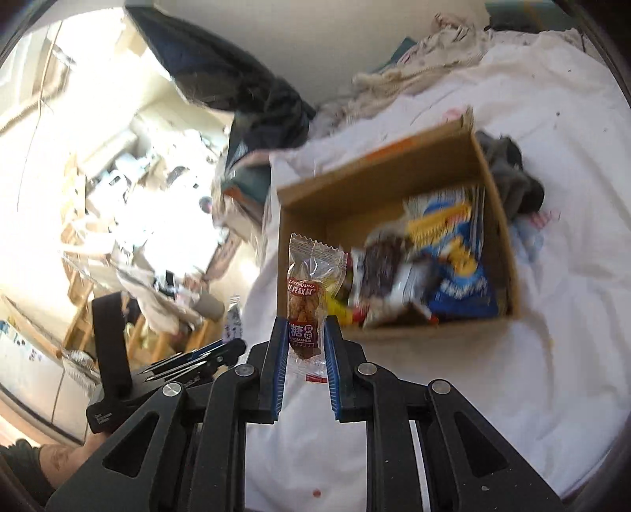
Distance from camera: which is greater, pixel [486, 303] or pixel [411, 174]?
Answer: My answer is pixel [411, 174].
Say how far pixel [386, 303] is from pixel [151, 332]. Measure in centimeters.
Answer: Close to 196.9 cm.
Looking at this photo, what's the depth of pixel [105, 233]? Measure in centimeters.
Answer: That's 208.6 cm.
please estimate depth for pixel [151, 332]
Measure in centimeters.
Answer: It's roughly 160.2 cm from the lens.
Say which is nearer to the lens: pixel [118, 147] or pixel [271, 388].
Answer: Pixel [271, 388] sits closer.
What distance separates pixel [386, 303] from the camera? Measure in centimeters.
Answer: Maybe 23.5 cm.
